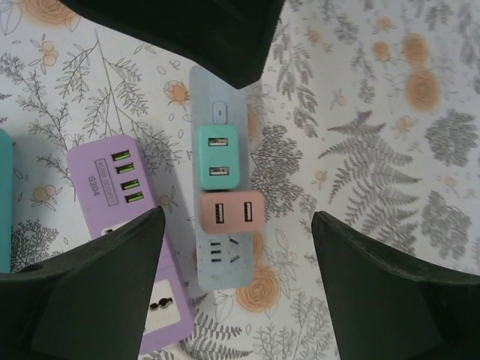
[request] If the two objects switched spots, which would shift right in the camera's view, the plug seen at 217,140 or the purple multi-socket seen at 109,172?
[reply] the purple multi-socket
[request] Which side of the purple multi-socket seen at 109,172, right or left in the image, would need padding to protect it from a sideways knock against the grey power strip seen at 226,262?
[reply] right
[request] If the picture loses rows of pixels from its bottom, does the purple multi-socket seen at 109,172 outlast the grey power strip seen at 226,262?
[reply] yes
